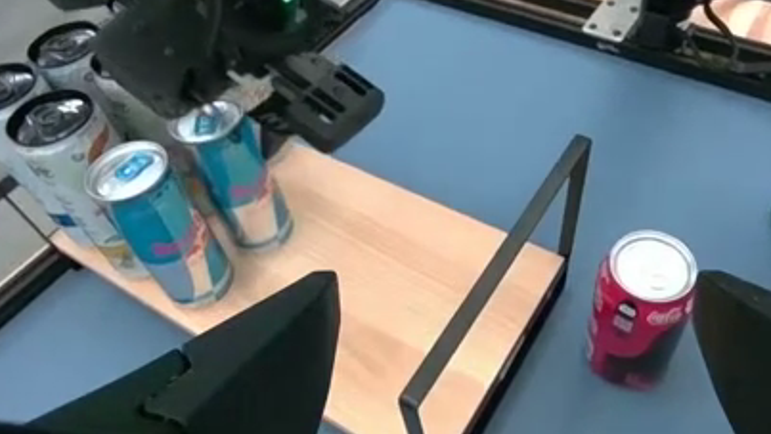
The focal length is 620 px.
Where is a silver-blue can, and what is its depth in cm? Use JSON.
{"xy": [213, 129], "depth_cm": 43.1}
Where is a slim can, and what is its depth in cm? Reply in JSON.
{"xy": [60, 130], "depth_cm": 40.2}
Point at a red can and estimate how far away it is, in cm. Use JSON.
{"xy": [647, 272], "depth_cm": 39.5}
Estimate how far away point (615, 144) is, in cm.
64.7
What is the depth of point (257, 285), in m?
0.506
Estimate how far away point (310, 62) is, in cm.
36.4
